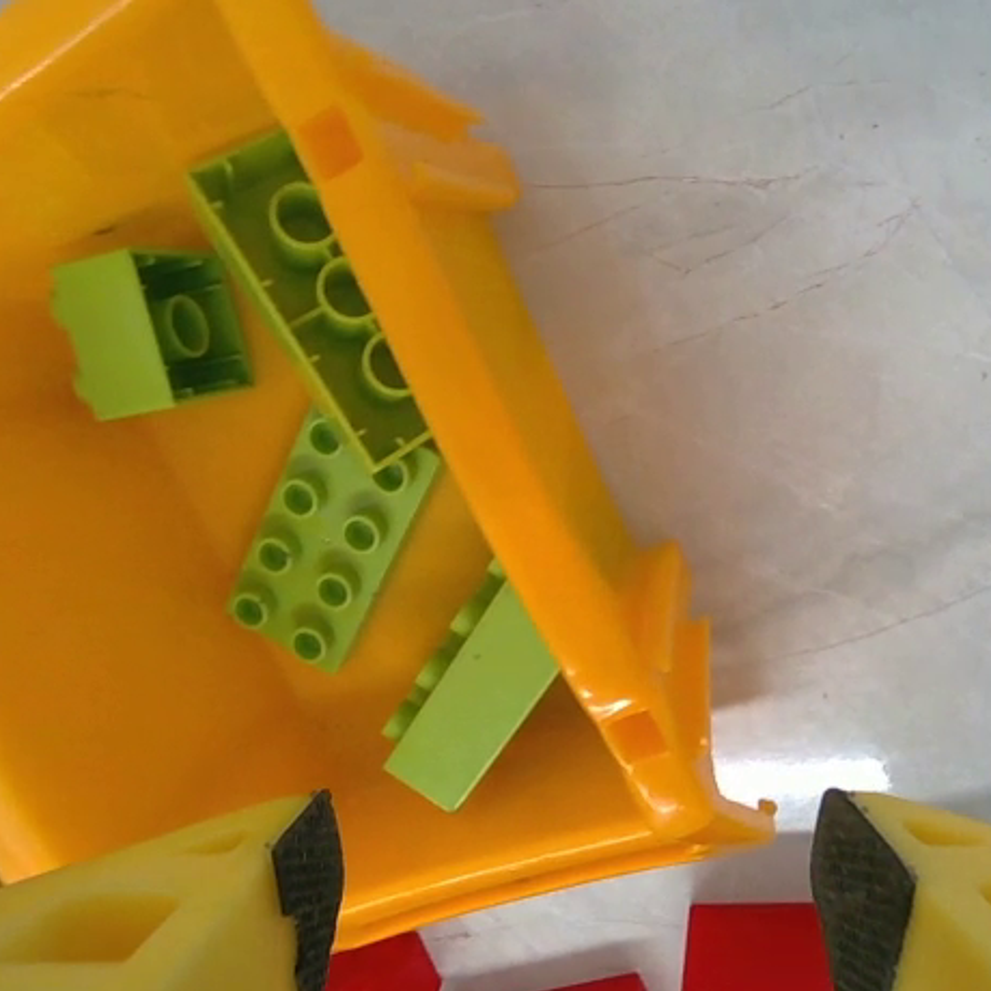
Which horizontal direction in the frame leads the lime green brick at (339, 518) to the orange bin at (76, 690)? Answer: Left.
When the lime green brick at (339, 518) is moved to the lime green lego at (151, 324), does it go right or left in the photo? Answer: Left.
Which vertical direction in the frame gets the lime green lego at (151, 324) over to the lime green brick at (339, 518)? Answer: Down.
